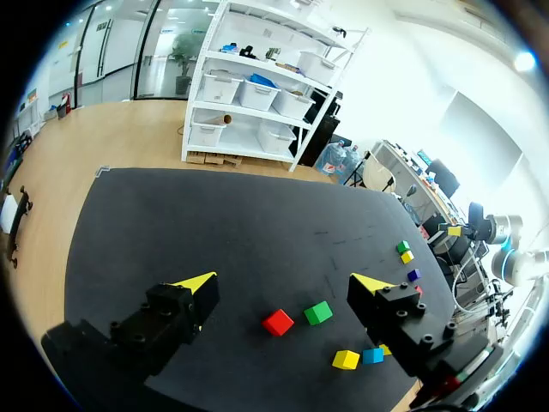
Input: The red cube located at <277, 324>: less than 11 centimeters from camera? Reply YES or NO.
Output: NO
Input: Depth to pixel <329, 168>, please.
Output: From the lens, pixel <329, 168> is about 210.4 centimeters away.
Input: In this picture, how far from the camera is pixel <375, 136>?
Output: The estimated depth of pixel <375, 136> from the camera is 268.2 centimeters.
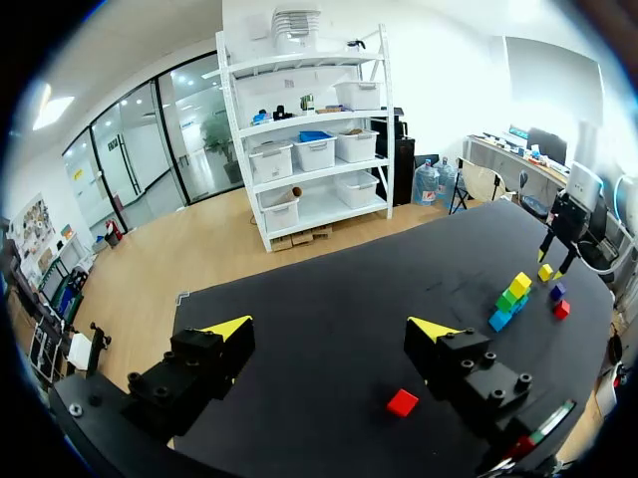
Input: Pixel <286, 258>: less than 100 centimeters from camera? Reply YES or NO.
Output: NO
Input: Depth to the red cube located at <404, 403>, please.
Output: From the lens, the red cube located at <404, 403> is about 19.4 centimeters away.
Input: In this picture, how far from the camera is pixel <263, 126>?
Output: The estimated depth of pixel <263, 126> from the camera is 116.0 centimeters.
